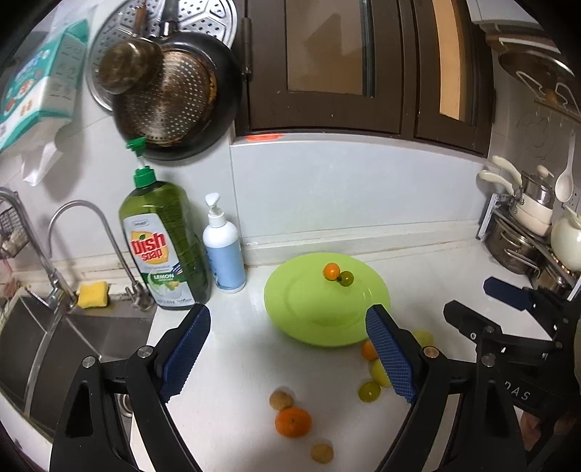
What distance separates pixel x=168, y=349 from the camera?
About 71 mm.
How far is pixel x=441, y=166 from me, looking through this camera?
About 408 mm.
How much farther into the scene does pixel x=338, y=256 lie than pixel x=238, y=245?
About 98 mm.
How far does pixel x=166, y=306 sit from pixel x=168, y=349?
About 341 mm.
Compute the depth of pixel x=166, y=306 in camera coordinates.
About 355 mm.
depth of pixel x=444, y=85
About 351 mm.
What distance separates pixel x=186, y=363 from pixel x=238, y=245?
About 291 mm.
